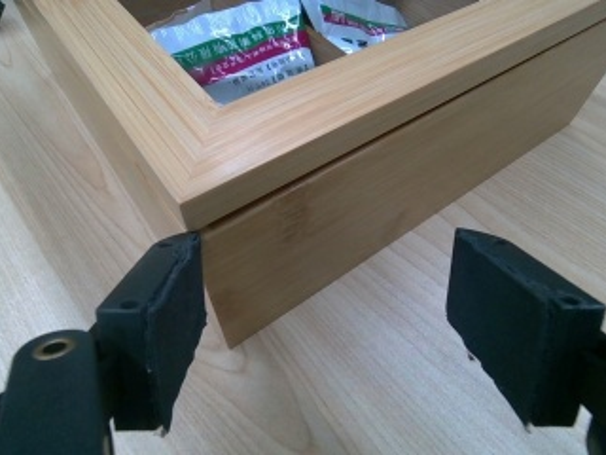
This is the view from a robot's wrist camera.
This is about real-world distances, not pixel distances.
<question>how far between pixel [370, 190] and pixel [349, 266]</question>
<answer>0.049 metres.</answer>
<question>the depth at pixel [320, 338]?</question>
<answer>0.164 metres.</answer>
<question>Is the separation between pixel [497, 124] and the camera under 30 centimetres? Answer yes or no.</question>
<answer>Yes.</answer>
